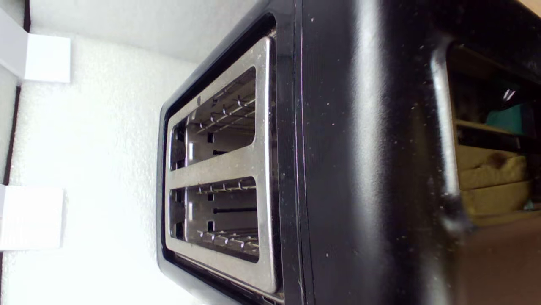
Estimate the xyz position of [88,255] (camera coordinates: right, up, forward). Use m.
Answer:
(-0.200, -0.111, 0.368)

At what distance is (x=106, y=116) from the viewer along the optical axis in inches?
16.50

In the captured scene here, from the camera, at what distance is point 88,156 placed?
393 mm

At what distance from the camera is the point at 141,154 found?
16.82 inches

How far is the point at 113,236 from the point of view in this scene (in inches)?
15.10

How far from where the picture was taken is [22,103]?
375 mm

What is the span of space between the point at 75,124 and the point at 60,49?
0.344ft

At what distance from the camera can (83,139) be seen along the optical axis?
39.6cm

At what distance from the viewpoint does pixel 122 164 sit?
411mm

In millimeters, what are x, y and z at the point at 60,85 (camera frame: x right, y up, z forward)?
(-255, 94, 402)

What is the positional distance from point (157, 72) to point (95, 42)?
0.287 ft

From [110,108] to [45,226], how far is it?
6.49 inches

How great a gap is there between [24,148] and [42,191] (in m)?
0.06

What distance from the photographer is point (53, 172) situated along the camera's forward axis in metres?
0.37

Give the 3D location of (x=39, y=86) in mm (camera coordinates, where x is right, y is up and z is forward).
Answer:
(-274, 91, 390)

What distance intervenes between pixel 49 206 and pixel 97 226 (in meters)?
0.06

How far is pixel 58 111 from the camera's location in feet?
1.29

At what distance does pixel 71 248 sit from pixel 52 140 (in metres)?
0.13
